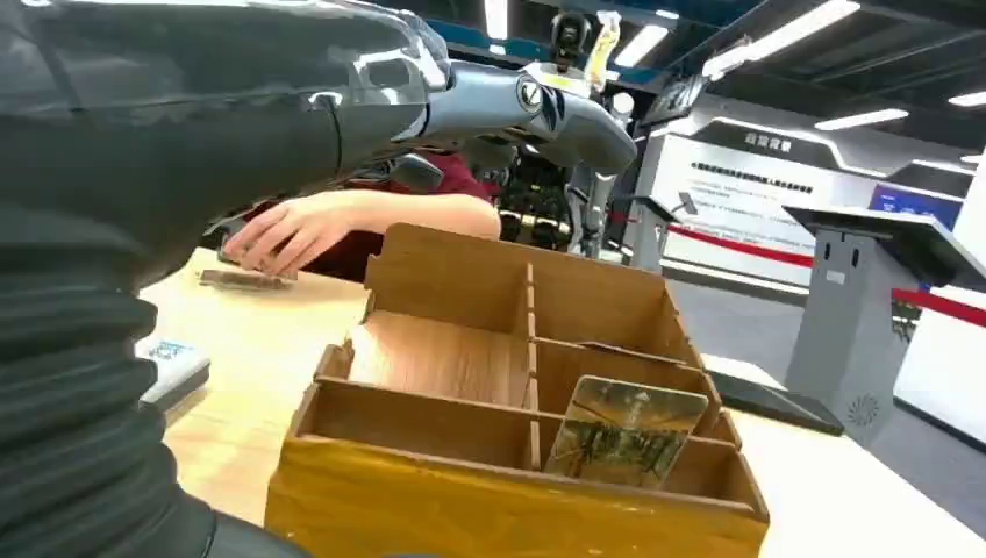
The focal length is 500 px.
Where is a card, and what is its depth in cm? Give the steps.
Position in the image: (631, 421)
Edges: (562, 423), (683, 444)
Apparent size = √((683 - 562)² + (444 - 423)²) = 123 px
True size ≈ 4.2 cm
Depth = focal length · true size / apparent size = 500 · 4.2 / 123 = 17.1 cm
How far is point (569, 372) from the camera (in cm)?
23.4
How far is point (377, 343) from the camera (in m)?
0.269
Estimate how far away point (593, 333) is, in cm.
30.9
